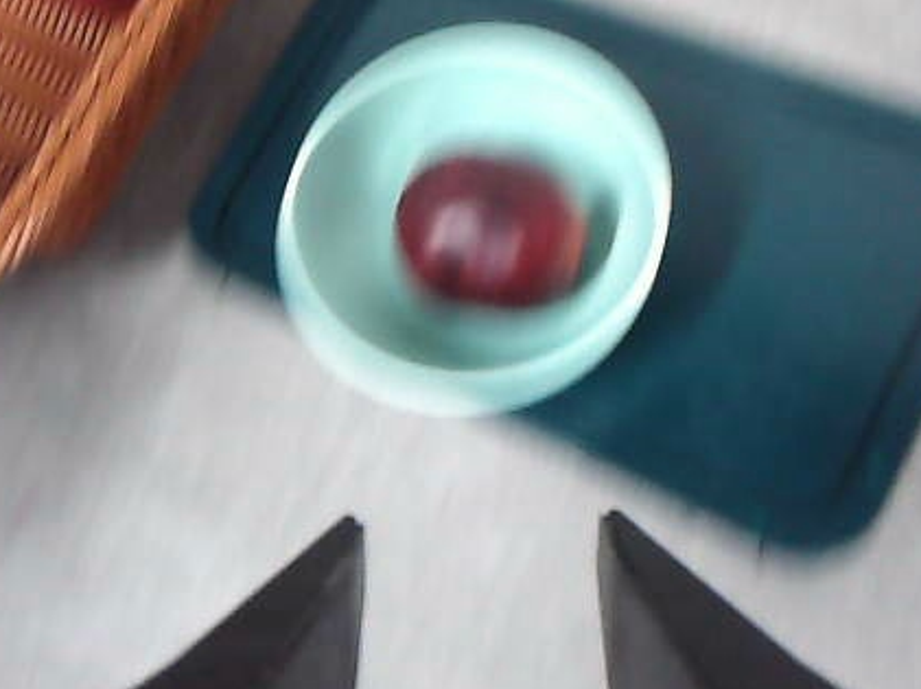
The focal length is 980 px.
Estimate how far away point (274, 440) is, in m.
0.355
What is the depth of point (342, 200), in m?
0.332
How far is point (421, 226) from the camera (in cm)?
30.1
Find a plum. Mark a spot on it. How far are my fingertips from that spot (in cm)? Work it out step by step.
Where the fingertips would meet: pixel (484, 546), depth ≈ 12.3 cm
Plum: pixel (491, 230), depth ≈ 29.5 cm
Ahead = object depth − fingertip depth = 29.5 − 12.3 = 17.2 cm
Right of the fingertips ≈ 0.3 cm
Down from the fingertips ≈ -5.3 cm
Straight-line distance = √(ahead² + right² + down²) = √(17.2² + 0.3² + (-5.3)²) = 18.0 cm
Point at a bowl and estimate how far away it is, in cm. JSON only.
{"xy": [333, 281], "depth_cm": 32.2}
